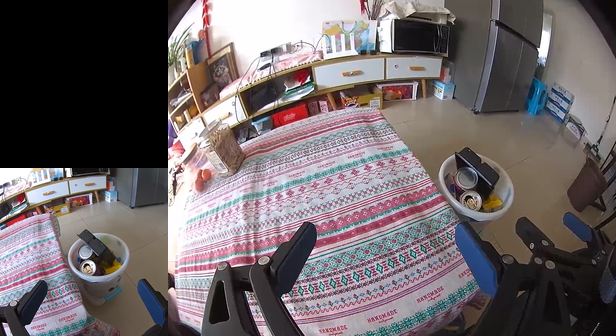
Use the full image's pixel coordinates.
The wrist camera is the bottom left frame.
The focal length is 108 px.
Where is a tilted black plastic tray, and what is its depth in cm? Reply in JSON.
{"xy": [97, 244], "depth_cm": 30.2}
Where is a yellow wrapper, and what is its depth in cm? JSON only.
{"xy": [111, 267], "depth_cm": 35.8}
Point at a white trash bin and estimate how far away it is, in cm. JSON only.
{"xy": [98, 280], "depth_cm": 27.6}
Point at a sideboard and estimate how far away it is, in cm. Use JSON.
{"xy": [64, 191], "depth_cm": 108.3}
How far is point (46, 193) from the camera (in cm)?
99.9
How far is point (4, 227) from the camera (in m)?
0.90
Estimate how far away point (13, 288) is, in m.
0.24
